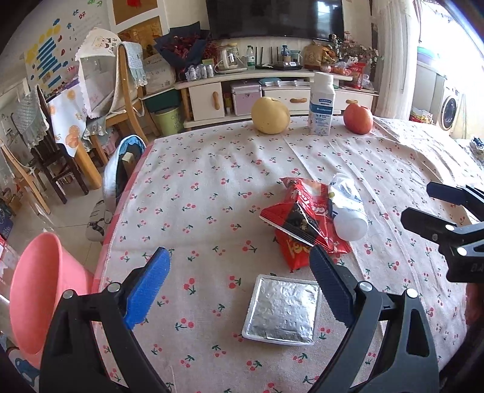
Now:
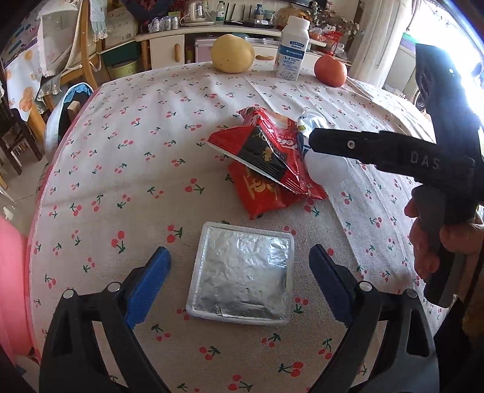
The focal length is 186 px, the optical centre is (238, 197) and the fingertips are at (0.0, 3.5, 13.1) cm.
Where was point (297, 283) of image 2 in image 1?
[323, 317]
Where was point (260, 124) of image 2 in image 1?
[298, 199]
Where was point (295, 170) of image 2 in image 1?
[325, 233]
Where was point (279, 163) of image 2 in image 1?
[313, 231]
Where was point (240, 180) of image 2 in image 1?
[284, 243]
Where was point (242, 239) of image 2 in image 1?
[284, 287]
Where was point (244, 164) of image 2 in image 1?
[287, 233]
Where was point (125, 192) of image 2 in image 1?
[194, 248]
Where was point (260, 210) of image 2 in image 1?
[298, 265]
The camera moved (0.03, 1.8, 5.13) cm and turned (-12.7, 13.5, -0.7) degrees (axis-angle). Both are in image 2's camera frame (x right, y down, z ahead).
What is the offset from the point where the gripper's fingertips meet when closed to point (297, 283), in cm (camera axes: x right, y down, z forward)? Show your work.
Match in image 1: (323, 317)
Lens distortion: too large to triangulate
Depth by eye ≈ 11.3 cm
Right of the camera ≈ 4.0 cm
Down from the camera ≈ 5.9 cm
Offset = (right, down, depth) − fingertips = (4.0, 5.9, 11.3) − (0.0, 3.5, 13.1) = (4.0, 2.4, -1.8) cm
Is that point where the fingertips would close? no
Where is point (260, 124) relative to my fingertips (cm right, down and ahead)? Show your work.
Match in image 1: (298, 199)
Lens distortion: too large to triangulate
Depth by eye ≈ 13.4 cm
Right of the camera ≈ 1.7 cm
Down from the camera ≈ -5.6 cm
Offset = (right, down, depth) − fingertips = (1.7, -5.6, 13.4) − (0.0, 3.5, 13.1) = (1.7, -9.1, 0.3) cm
Is that point where the fingertips would close? no
